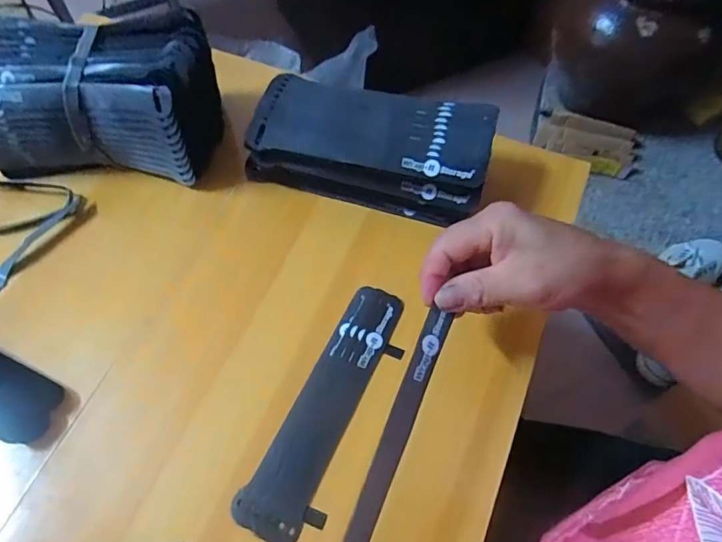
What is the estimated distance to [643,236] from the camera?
94.0 centimetres

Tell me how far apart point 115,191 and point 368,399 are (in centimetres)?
30.0

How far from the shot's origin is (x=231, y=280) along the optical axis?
0.447 metres

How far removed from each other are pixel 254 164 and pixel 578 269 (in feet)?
0.942

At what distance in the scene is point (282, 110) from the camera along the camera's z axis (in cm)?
43.6

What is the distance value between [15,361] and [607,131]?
1101 millimetres

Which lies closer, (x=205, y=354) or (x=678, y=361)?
(x=678, y=361)

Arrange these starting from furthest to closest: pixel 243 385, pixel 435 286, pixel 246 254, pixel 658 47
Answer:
pixel 658 47
pixel 246 254
pixel 243 385
pixel 435 286

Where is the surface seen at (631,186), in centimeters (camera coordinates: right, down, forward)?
(51.2, -15.9, 98.2)

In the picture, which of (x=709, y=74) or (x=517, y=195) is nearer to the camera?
(x=517, y=195)

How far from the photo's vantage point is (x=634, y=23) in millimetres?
911

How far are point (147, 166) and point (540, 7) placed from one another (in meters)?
0.993

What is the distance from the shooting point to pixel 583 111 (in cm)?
105.3

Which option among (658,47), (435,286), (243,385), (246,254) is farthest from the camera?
(658,47)

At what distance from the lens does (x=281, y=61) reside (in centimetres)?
98.1

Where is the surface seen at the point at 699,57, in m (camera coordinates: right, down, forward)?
(0.606, -0.382, 0.950)

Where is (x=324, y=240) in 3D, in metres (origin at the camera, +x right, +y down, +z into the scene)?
(-0.035, -0.027, 0.455)

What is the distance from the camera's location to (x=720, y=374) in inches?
13.07

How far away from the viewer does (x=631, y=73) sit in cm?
99.2

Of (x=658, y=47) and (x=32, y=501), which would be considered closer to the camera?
(x=32, y=501)

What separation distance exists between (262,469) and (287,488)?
0.022m

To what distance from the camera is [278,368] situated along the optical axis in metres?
0.411

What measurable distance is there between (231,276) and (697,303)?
14.00 inches
